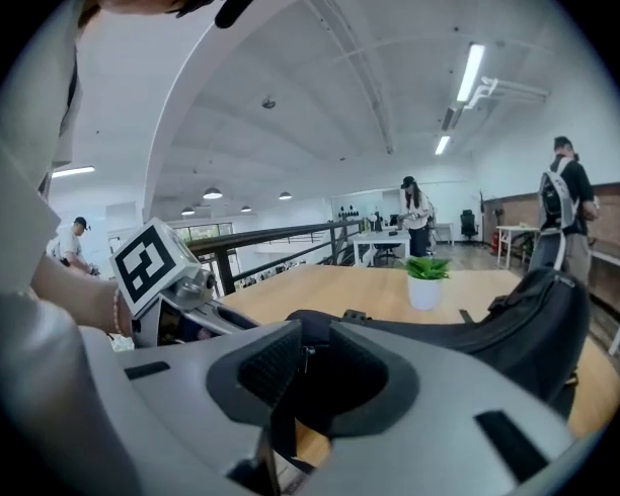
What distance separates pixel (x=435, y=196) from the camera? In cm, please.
approximately 413.9 cm
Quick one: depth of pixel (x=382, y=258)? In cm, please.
approximately 359.7 cm
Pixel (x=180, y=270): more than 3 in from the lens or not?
yes
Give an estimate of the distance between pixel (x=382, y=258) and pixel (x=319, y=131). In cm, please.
approximately 379.4 cm
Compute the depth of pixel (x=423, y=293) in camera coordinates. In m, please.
approximately 0.349 m
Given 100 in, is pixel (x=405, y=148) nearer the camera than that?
no
